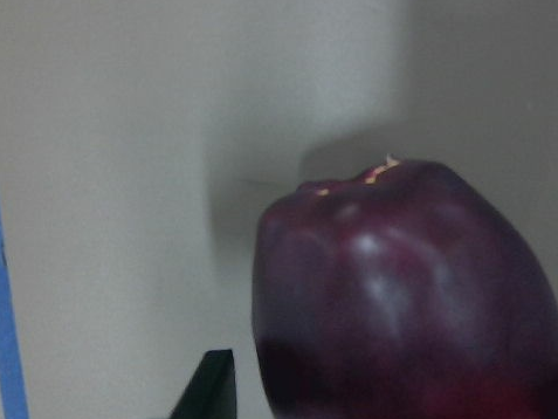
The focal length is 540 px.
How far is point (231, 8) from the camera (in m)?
0.164
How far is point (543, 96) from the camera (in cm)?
16.2
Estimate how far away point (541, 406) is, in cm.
13.1
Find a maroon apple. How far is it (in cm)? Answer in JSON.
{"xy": [407, 325], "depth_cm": 12.6}
